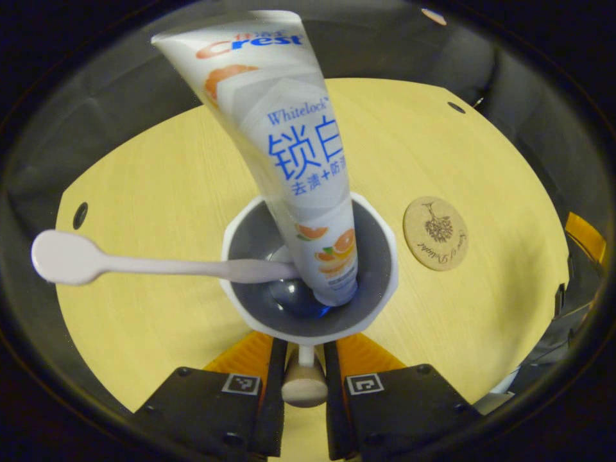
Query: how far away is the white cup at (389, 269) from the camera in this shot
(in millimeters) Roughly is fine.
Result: It's 88 millimeters away.
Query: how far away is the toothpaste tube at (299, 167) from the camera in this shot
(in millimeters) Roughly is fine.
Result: It's 50 millimeters away.
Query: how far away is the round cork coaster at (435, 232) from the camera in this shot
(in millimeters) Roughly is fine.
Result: It's 207 millimeters away.
